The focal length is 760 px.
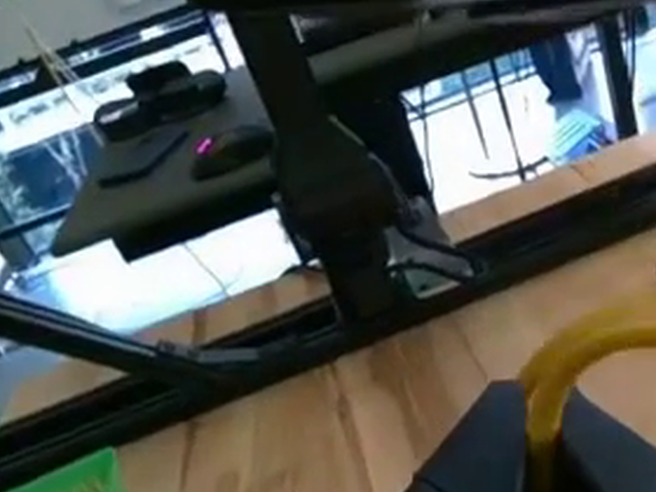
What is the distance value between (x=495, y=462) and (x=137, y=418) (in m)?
0.588

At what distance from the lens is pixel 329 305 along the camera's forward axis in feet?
2.177

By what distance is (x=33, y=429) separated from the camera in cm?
66.4

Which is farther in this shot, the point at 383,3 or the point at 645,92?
the point at 645,92

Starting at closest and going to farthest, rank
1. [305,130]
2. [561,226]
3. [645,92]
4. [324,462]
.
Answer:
[324,462]
[305,130]
[561,226]
[645,92]

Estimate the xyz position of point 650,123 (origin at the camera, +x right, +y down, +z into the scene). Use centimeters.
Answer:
(125.6, -48.4, 281.9)

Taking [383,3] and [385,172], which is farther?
[385,172]

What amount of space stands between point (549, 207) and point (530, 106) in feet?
8.828

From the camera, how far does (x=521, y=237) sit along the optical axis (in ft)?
2.158

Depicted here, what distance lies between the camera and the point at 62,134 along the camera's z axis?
10.697 feet

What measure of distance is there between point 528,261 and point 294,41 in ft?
0.829

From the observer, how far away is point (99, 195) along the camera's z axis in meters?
1.050

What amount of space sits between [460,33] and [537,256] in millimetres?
372

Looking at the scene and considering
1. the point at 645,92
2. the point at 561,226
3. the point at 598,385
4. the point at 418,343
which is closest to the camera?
the point at 598,385

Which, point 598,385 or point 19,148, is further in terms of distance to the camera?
point 19,148

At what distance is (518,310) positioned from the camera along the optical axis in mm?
580

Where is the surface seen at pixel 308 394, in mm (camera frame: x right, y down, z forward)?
(-13, 115, 593)

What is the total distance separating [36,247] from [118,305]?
80.8cm

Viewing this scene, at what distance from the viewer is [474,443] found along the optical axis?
7.8cm

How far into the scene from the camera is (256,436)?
0.570 metres

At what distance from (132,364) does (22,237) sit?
2998 mm

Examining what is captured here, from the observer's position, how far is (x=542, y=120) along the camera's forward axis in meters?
3.035

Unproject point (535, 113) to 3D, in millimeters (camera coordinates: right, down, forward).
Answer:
(880, -560, 3136)
